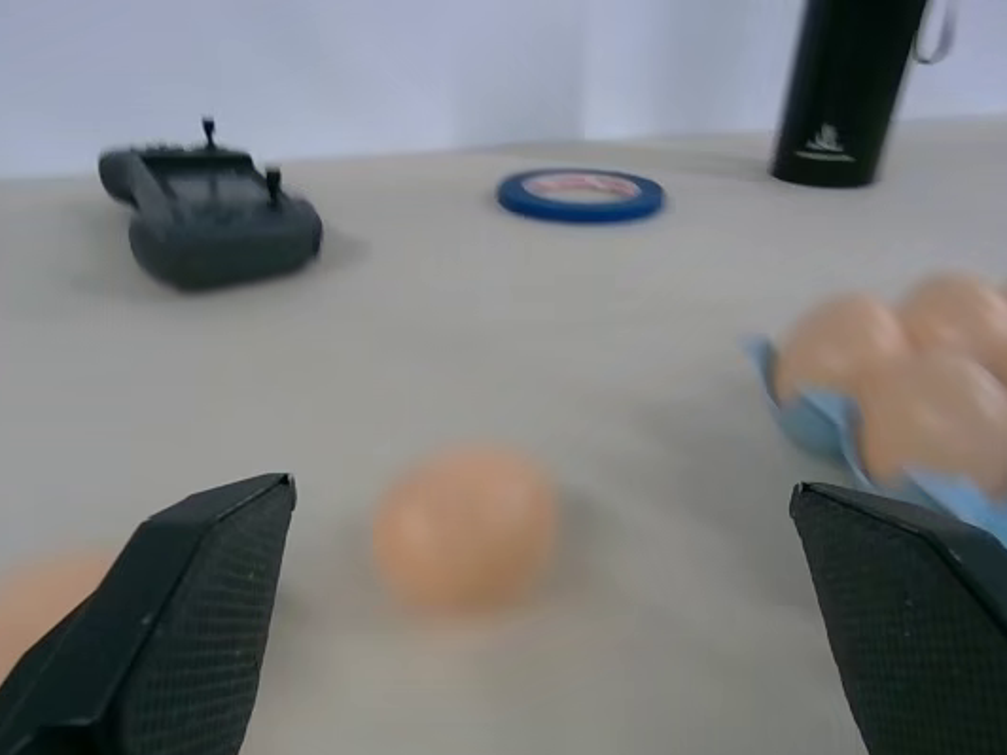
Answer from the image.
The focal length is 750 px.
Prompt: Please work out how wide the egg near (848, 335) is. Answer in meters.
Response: 0.044 m

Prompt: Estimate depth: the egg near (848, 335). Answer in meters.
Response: 0.227 m

